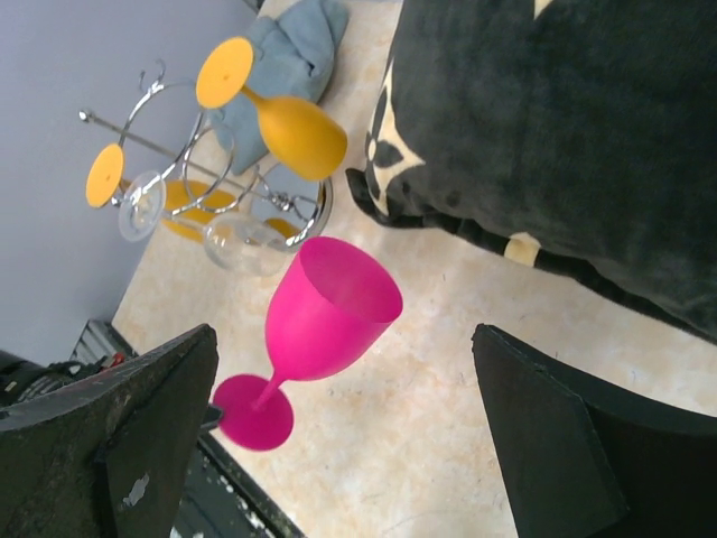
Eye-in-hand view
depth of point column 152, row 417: 100 mm
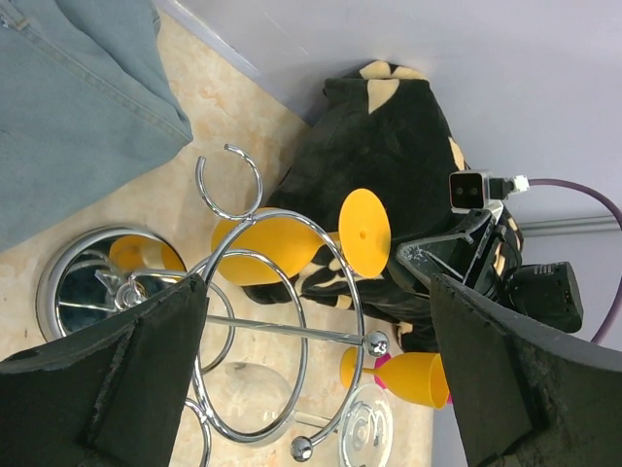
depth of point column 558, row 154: 674 mm
